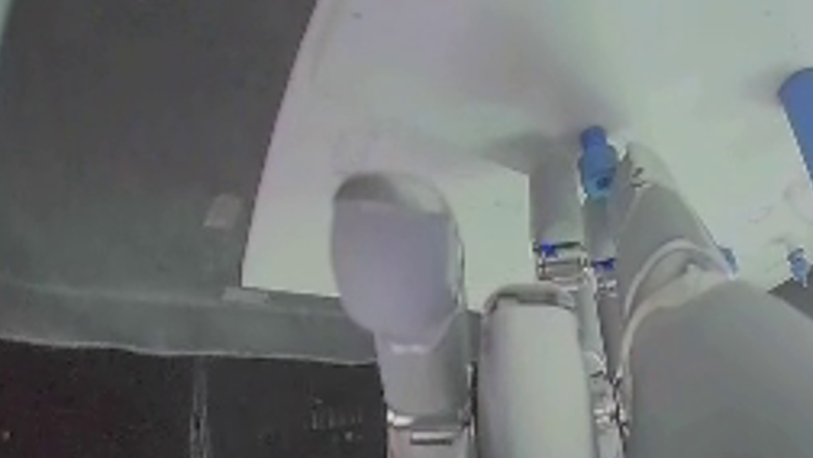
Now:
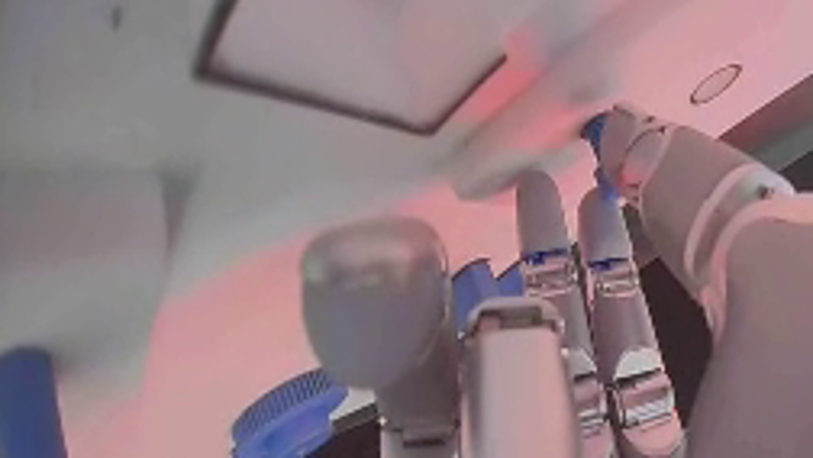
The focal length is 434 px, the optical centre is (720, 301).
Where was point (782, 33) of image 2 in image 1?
out of view
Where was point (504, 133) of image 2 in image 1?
out of view
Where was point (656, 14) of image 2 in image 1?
out of view
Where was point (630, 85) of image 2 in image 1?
out of view
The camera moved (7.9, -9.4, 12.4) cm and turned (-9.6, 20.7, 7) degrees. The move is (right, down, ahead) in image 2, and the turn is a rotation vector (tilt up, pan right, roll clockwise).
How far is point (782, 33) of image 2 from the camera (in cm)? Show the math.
In image 1: out of view, so can't triangulate
Depth ≈ 16.4 cm
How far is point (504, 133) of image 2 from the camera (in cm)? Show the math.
In image 1: out of view, so can't triangulate
Depth ≈ 10.2 cm
